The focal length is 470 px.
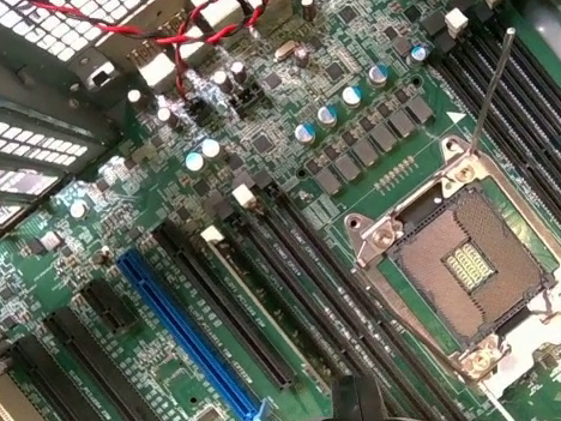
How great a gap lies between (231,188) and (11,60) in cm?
9.4

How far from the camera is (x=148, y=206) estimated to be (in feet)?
0.719

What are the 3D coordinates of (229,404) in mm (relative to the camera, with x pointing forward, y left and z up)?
(204, 22, -84)

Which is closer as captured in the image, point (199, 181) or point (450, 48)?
point (450, 48)

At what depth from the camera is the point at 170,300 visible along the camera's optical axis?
20.9 cm

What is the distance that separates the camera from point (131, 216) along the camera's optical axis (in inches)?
8.65

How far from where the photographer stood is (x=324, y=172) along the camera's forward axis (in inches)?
8.10

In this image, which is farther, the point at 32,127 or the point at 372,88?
the point at 372,88

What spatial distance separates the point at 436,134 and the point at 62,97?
157 mm

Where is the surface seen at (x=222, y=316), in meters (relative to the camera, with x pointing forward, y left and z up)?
(0.204, 0.025, -0.045)

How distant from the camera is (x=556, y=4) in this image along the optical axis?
0.191m

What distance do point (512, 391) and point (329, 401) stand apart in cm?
8.4

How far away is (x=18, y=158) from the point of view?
0.177 metres

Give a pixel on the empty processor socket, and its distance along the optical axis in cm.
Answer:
(470, 264), 20.7 cm

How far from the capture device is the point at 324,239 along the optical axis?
212mm

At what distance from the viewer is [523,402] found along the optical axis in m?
0.204

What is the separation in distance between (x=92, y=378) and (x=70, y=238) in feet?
0.207
